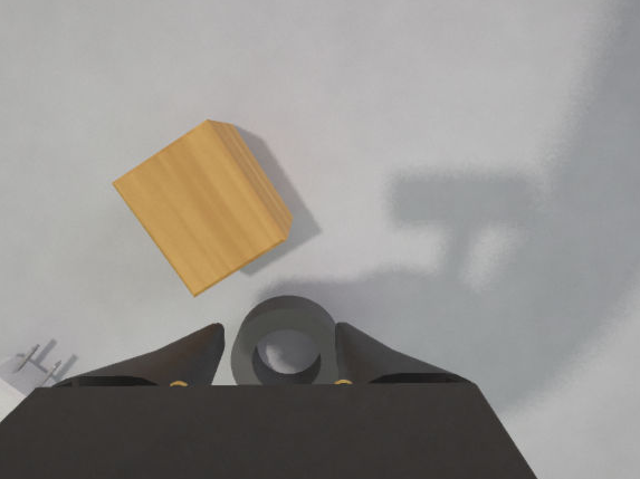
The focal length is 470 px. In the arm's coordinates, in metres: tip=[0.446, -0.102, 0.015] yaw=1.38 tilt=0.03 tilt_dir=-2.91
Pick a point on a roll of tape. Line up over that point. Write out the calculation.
Roll of tape: at (278, 318)
Going straight down, the gripper lands at: (290, 275)
Error right in the picture: about -0.005 m
Error up in the picture: about -0.014 m
Picture right, in the arm's axes = (cos(yaw), sin(yaw)) = (cos(1.38), sin(1.38)) = (0.190, 0.982)
Picture up, in the arm's axes = (-sin(yaw), cos(yaw)) = (-0.982, 0.190)
Move = error right * picture right + error up * picture up = -0.005 * (0.190, 0.982) + (-0.014) * (-0.982, 0.190) = (0.013, -0.008) m
Goal = tip + move = (0.446, -0.102) + (0.013, -0.008) = (0.459, -0.110) m
Distance to move = sqrt(0.013^2 + (-0.008)^2) = 0.015 m
Lined up before the move (within 0.02 m)? 0.015 < 0.02, so yes
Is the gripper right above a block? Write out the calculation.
Block: at (207, 204)
Going straight down, the gripper lands at: (290, 275)
Error right in the picture: about -0.027 m
Error up in the picture: about 0.043 m
Picture right, in the arm's axes = (cos(yaw), sin(yaw)) = (cos(1.38), sin(1.38)) = (0.190, 0.982)
Picture up, in the arm's axes = (-sin(yaw), cos(yaw)) = (-0.982, 0.190)
Move = error right * picture right + error up * picture up = -0.027 * (0.190, 0.982) + 0.043 * (-0.982, 0.190) = (-0.047, -0.018) m
Goal = tip + move = (0.446, -0.102) + (-0.047, -0.018) = (0.399, -0.120) m
Distance to move = sqrt((-0.047)^2 + (-0.018)^2) = 0.050 m
Lined up (within 0.02 m)? 0.050 >= 0.02, so no
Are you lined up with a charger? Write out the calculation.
Charger: at (5, 390)
Going straight down, the gripper lands at: (290, 275)
Error right in the picture: about -0.129 m
Error up in the picture: about -0.047 m
Picture right, in the arm's axes = (cos(yaw), sin(yaw)) = (cos(1.38), sin(1.38)) = (0.190, 0.982)
Picture up, in the arm's axes = (-sin(yaw), cos(yaw)) = (-0.982, 0.190)
Move = error right * picture right + error up * picture up = -0.129 * (0.190, 0.982) + (-0.047) * (-0.982, 0.190) = (0.022, -0.136) m
Goal = tip + move = (0.446, -0.102) + (0.022, -0.136) = (0.468, -0.238) m
Distance to move = sqrt(0.022^2 + (-0.136)^2) = 0.138 m
Lined up (within 0.02 m)? 0.138 >= 0.02, so no
